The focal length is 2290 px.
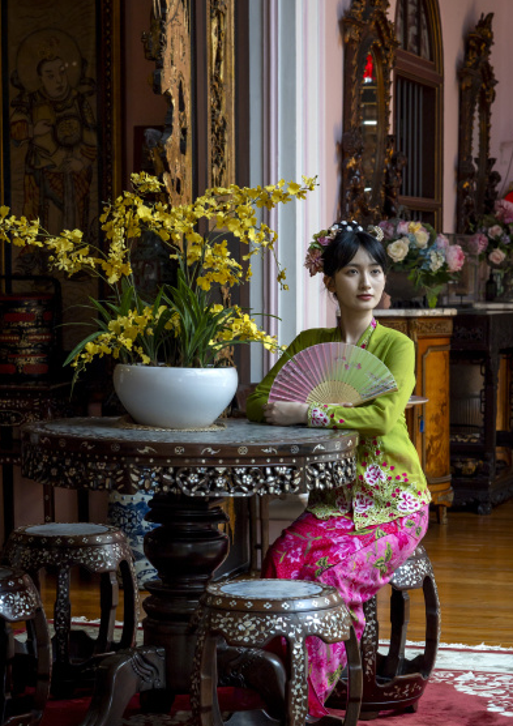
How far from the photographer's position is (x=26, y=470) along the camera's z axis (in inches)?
215

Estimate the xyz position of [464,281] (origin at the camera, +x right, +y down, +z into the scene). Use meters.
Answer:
(1.20, -0.47, 13.32)

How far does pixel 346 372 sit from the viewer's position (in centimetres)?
591

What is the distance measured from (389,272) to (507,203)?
225 cm

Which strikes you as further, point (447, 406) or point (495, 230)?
point (495, 230)

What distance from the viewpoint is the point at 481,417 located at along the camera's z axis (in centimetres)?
1269

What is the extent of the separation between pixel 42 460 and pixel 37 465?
0.13ft

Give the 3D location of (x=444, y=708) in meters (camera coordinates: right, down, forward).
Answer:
(0.51, 0.94, 6.23)

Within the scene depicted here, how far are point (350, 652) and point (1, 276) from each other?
15.6 ft

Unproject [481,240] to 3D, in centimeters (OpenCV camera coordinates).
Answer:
(132, -72, 1348)

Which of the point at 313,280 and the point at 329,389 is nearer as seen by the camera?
the point at 329,389

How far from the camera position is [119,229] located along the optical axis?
5824 millimetres

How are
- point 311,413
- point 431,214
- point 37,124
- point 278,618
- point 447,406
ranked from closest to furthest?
1. point 278,618
2. point 311,413
3. point 37,124
4. point 447,406
5. point 431,214

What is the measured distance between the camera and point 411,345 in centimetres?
624

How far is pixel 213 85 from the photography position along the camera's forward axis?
8.97 metres

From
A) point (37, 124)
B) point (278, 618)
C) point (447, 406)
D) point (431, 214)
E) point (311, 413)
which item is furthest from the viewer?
point (431, 214)

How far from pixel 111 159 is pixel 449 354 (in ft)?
10.4

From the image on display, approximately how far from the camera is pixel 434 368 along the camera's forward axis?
37.0 feet

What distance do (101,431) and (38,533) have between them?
866 millimetres

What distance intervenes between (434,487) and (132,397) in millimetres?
5832

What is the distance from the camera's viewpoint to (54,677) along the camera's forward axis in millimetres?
6404

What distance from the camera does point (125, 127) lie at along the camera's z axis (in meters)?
9.67
